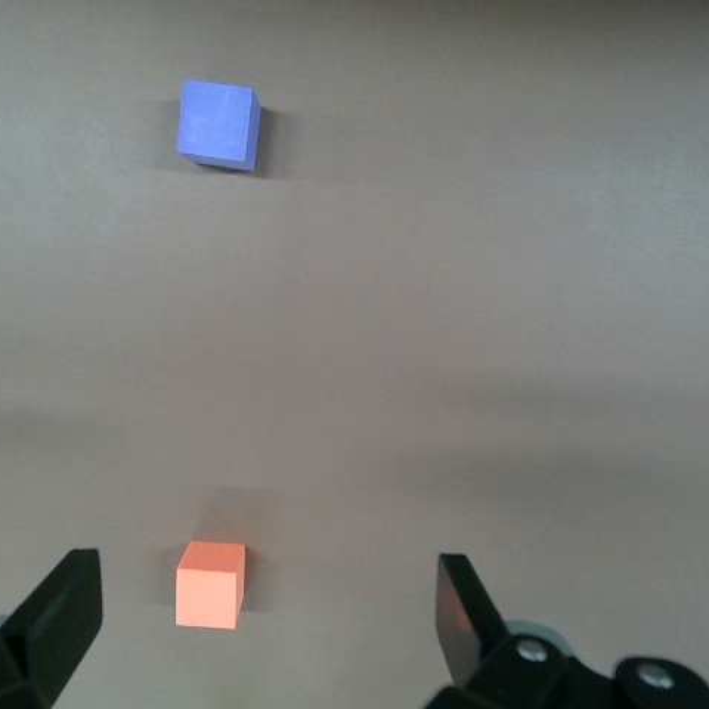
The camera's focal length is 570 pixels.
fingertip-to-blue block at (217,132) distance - 41.6 cm
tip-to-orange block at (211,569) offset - Left by 8.7 cm, then down by 20.1 cm, then forward by 39.1 cm
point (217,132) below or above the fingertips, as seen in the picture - Above
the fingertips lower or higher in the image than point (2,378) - Lower
